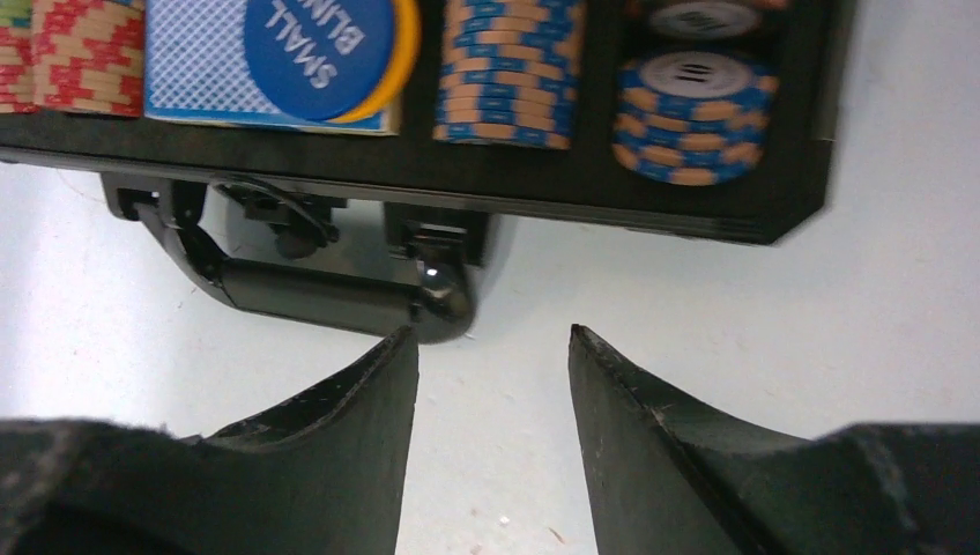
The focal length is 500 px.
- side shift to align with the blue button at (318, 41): 1.9 in left
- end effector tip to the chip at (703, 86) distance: 3.5 in
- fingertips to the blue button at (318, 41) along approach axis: 2.3 in
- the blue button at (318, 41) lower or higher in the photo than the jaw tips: higher
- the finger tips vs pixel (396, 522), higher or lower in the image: higher
